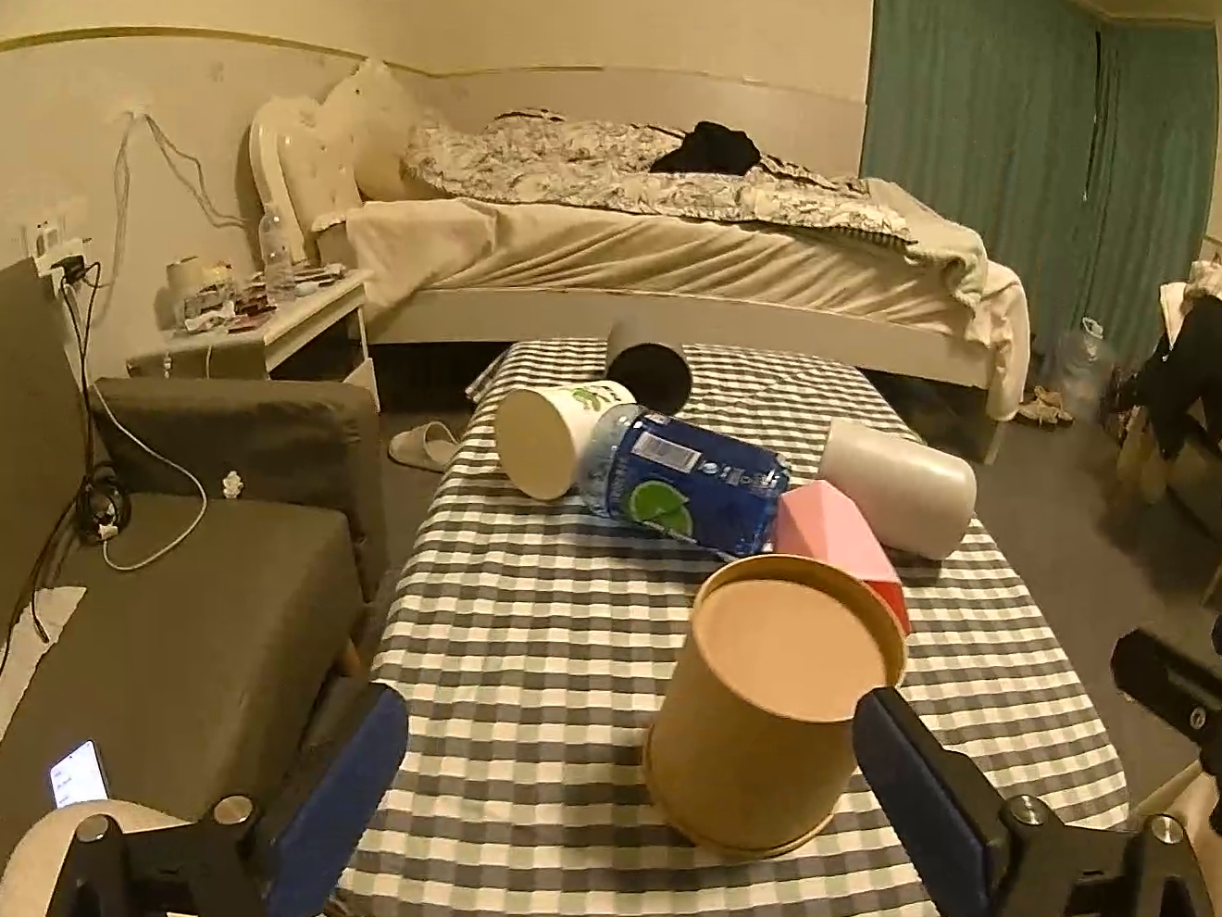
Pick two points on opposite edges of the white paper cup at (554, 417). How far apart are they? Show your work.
True size ≈ 7.5 cm
Edges: (510, 478), (579, 384)
Size in the image = √((579 - 510)² + (478 - 384)²) = 117 px
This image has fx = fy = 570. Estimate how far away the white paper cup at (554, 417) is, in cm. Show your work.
Depth = focal length · true size / size in the image = 570 · 7.5 / 117 = 36.5 cm
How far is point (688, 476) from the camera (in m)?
0.296
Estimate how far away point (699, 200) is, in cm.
121.8
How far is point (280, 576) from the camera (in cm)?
58.3
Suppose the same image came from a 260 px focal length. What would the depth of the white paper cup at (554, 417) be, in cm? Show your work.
Depth = focal length · true size / size in the image = 260 · 7.5 / 117 = 16.7 cm
